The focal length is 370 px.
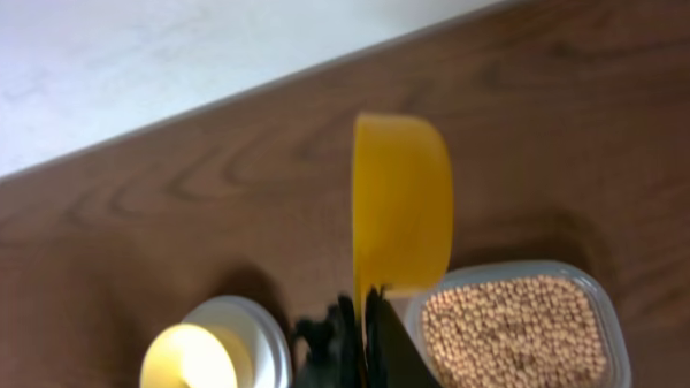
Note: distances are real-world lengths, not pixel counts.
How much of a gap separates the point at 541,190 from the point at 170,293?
0.464 m

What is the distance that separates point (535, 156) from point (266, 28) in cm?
30.8

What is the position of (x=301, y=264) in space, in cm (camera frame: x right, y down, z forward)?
(-5.0, 8.2, 43.9)

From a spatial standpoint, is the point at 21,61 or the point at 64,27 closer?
the point at 64,27

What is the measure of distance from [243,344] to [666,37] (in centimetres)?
52.5

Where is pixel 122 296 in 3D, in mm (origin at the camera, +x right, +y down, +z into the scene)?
(-310, 143, 520)

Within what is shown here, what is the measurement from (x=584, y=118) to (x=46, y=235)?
0.757 meters

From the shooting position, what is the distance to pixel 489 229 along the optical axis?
0.378m

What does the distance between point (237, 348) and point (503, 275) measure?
26.8 centimetres

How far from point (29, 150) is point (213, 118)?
302 millimetres

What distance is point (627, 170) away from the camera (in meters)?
0.346

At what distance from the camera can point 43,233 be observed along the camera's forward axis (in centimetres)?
59.2

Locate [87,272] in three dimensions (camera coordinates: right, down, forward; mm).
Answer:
(-377, 115, 548)

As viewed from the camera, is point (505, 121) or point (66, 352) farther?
point (66, 352)

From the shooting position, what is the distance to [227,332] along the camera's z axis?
0.394 m

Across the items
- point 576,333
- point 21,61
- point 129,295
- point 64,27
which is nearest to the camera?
point 576,333

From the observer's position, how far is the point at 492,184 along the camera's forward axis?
384mm

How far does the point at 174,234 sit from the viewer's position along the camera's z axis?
0.506 meters

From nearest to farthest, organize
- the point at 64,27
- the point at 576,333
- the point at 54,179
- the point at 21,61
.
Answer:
the point at 576,333 < the point at 64,27 < the point at 21,61 < the point at 54,179

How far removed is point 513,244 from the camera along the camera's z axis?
36.8 centimetres

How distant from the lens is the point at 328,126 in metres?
0.455

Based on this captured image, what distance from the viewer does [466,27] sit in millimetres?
419
